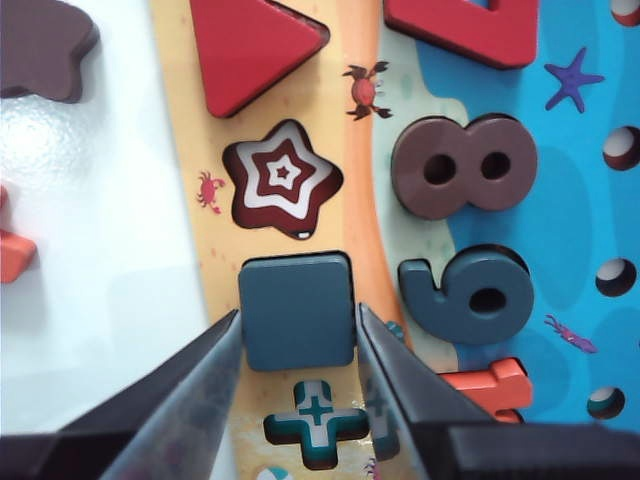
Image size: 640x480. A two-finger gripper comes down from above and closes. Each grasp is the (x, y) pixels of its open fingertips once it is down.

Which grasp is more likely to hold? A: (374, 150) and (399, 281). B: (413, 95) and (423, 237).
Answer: B

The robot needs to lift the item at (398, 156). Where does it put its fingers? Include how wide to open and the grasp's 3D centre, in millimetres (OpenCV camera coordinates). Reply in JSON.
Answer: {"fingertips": [[315, 183], [610, 150]], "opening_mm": 83, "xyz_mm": [38, -21, 129]}

